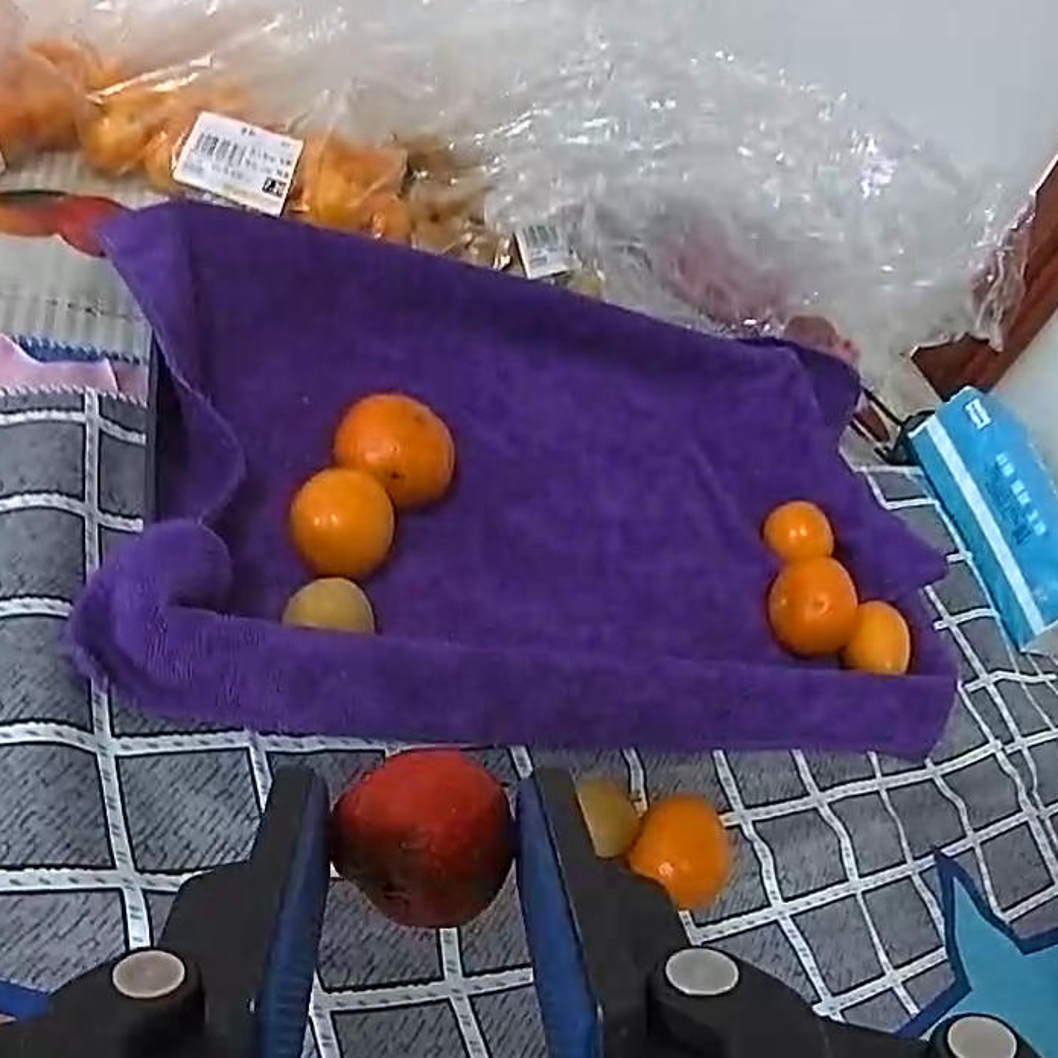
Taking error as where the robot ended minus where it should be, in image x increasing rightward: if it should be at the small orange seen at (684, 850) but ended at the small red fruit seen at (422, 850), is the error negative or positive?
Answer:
negative
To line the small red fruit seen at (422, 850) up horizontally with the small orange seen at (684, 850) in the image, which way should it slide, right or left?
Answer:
right
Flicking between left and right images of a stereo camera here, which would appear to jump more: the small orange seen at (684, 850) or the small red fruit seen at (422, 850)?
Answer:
the small red fruit
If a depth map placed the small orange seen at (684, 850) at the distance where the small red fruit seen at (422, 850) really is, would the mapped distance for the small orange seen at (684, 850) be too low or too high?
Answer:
too low
